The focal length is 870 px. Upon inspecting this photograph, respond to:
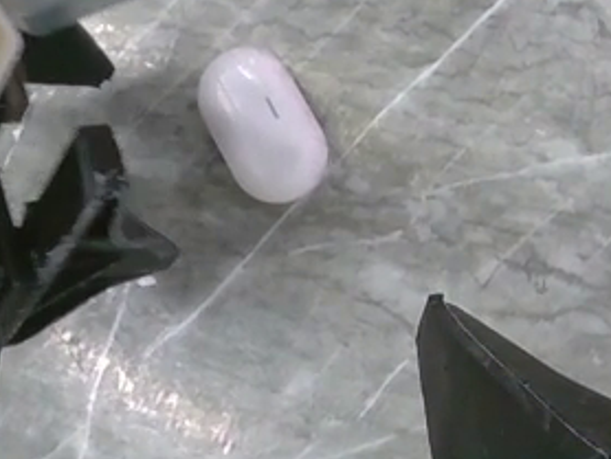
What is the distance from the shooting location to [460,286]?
1.136ft

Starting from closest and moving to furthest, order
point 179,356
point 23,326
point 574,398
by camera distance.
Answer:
point 574,398 < point 23,326 < point 179,356

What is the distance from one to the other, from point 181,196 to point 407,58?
0.111 metres

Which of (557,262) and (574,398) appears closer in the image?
(574,398)

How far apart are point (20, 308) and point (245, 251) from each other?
0.405ft

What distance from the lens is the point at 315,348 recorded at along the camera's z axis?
354 mm

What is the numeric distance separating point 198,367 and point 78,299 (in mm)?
75

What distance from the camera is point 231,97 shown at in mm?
343

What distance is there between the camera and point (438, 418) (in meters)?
0.136

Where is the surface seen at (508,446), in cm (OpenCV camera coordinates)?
(2.3, 2.5, 10.1)

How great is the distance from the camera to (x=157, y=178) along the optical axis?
0.371 meters

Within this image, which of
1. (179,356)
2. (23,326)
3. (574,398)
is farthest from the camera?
(179,356)

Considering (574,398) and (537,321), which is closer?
(574,398)

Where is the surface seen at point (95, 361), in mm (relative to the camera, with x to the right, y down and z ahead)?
(-91, 57, 369)

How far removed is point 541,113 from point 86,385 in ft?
0.721

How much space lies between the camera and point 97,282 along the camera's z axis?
302mm

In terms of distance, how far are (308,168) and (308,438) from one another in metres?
0.109

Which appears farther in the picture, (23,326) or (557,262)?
(557,262)

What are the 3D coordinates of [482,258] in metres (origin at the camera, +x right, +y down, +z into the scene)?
(0.069, 0.011, 0.346)

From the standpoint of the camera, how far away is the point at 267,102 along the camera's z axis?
1.122 ft

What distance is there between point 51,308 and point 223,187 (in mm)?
101

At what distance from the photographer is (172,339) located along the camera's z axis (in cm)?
36.4

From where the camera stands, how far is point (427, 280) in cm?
34.9
